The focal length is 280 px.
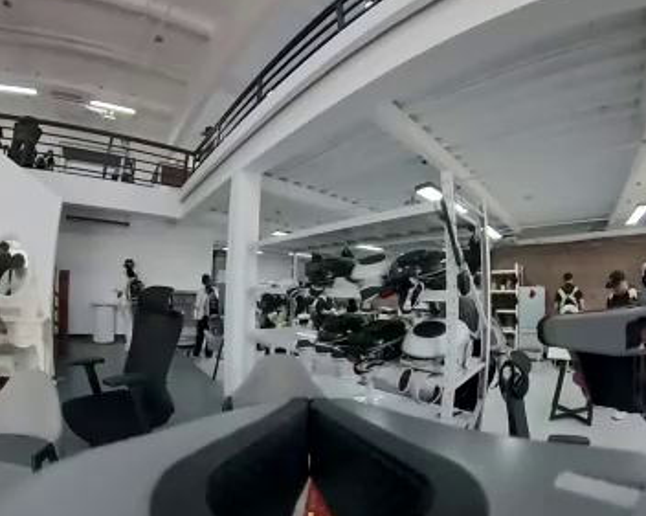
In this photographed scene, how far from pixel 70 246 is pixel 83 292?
80.6cm

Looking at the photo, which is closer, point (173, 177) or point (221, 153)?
point (221, 153)

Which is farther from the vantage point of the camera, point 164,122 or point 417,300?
point 164,122

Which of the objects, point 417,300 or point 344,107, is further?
point 344,107

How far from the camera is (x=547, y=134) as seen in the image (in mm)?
2181

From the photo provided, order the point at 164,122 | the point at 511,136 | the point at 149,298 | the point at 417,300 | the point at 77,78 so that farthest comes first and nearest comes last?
1. the point at 164,122
2. the point at 77,78
3. the point at 511,136
4. the point at 149,298
5. the point at 417,300

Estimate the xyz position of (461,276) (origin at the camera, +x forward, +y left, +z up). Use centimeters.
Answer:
(117.5, -62.0, -8.0)

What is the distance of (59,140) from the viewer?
3.33m

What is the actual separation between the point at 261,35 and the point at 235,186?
8.882 feet

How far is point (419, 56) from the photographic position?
1.27 meters

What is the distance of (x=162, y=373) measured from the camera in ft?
4.47

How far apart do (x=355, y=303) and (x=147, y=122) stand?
7.25m

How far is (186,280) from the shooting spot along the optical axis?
5068mm

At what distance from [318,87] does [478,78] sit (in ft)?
3.82

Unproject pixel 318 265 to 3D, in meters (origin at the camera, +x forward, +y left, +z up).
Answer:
(1.879, 0.031, -0.049)

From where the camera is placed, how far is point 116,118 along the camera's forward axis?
5.49m

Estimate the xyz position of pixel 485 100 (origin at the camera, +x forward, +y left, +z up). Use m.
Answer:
(1.899, -1.313, 1.267)

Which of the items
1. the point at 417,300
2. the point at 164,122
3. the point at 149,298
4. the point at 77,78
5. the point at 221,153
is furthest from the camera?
the point at 164,122

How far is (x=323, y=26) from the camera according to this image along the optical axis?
7.417ft

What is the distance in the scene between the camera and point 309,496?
41.0 cm

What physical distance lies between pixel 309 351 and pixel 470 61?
203.5cm

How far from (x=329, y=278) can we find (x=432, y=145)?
1.68 metres

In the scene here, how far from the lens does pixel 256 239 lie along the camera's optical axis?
2.77 meters
